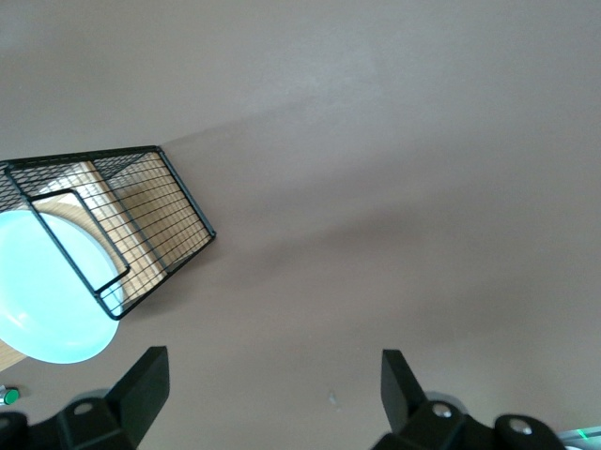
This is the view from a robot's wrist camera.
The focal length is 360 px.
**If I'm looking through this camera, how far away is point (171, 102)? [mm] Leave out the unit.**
503

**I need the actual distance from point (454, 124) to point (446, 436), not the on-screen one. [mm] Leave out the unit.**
444

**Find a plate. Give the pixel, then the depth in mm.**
(46, 291), 421 mm

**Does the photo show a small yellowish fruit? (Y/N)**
N

